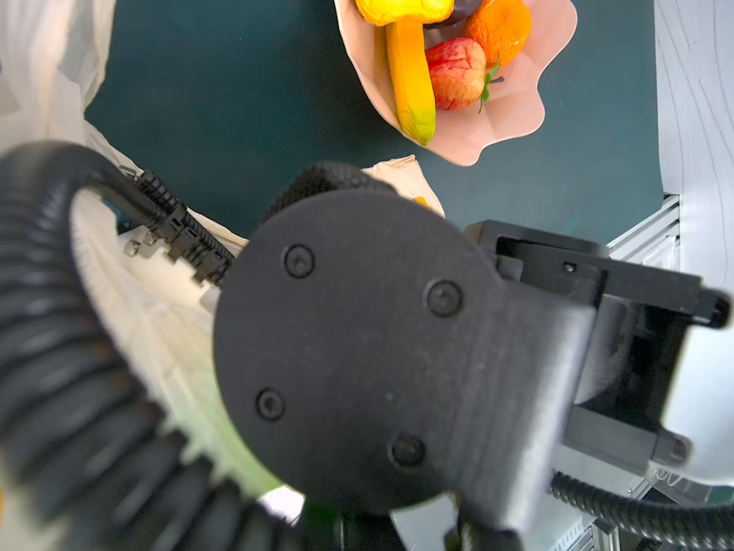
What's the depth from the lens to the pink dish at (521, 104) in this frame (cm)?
around 31.1 centimetres
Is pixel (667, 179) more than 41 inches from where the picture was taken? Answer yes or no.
no
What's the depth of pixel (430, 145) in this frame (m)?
around 0.267 metres
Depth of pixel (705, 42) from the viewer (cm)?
around 47.7 centimetres
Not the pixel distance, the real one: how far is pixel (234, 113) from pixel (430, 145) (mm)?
around 165 millimetres
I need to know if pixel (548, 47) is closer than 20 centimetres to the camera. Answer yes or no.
no
